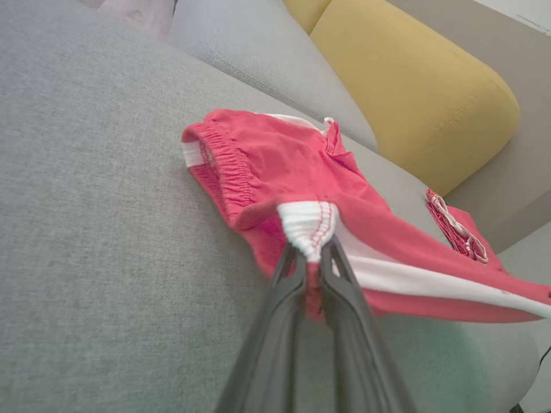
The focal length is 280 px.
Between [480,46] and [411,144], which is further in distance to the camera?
[480,46]

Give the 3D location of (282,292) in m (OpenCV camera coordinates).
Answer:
(0.002, 0.023, 0.076)

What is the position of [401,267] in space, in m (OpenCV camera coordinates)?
(0.056, 0.027, 0.117)

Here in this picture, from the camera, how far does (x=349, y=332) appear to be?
0.063m

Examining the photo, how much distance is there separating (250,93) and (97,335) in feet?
1.131

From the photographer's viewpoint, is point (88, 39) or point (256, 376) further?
point (88, 39)

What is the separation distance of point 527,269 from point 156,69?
3.945ft

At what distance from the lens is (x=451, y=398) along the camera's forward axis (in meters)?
0.235

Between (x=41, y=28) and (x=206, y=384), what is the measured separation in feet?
0.999

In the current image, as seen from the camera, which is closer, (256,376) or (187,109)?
(256,376)

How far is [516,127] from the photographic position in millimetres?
756

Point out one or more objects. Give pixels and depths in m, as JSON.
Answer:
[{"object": "yellow cushion", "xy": [420, 86], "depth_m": 0.804}]

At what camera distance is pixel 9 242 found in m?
0.138

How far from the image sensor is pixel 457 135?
733 millimetres

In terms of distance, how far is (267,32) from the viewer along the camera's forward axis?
2.535ft

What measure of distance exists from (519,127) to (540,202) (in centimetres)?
24.9

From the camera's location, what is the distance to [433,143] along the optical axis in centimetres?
75.9

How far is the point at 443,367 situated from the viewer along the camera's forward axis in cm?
25.1
